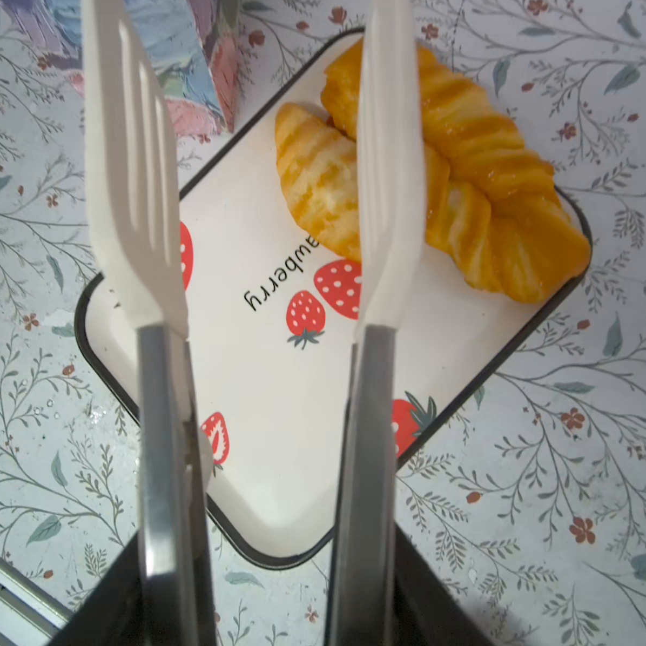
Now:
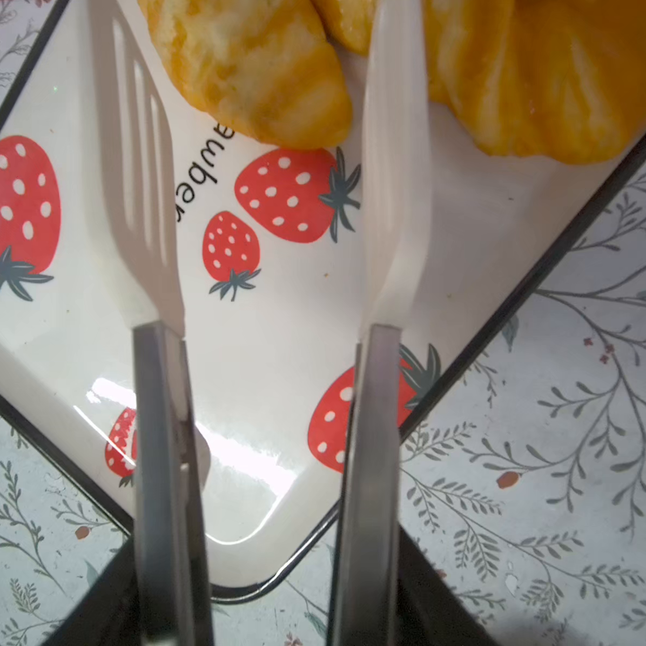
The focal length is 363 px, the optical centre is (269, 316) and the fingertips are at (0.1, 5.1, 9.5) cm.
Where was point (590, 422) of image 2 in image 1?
[525, 463]
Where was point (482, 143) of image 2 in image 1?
[469, 281]
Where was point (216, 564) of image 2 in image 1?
[260, 538]
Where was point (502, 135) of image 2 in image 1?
[481, 279]
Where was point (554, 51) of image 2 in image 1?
[509, 244]
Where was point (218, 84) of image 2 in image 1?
[324, 222]
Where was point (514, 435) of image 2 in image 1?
[478, 466]
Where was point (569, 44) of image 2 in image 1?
[516, 242]
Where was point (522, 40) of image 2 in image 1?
[493, 235]
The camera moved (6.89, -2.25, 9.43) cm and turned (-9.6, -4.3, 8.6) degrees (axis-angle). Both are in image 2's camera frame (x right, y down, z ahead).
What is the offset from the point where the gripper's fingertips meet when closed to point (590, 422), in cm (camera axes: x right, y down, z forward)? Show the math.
Match in image 1: (525, 463)
Lens distortion: small, but non-square pixels can throw off triangulation
Depth by eye ≈ 17.9 cm
Right of the camera ≈ 15.9 cm
Down from the camera ≈ 4.9 cm
From the fingertips = (right, down, depth) - fingertips = (15.9, 4.9, 17.9) - (0.1, 5.1, 9.5) = (15.8, -0.2, 8.4) cm
Would closing now pinch that exact spot? no
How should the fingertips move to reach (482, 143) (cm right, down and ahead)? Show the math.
Match in image 1: (469, 281)
Lens distortion: small, but non-square pixels can throw off triangulation
Depth by eye ≈ 15.5 cm
Right of the camera ≈ 9.1 cm
Down from the camera ≈ -6.9 cm
From the fingertips = (right, down, depth) - fingertips = (9.1, -6.9, 15.5) - (0.1, 5.1, 9.5) = (9.0, -12.0, 6.0) cm
Would closing now pinch that exact spot? no
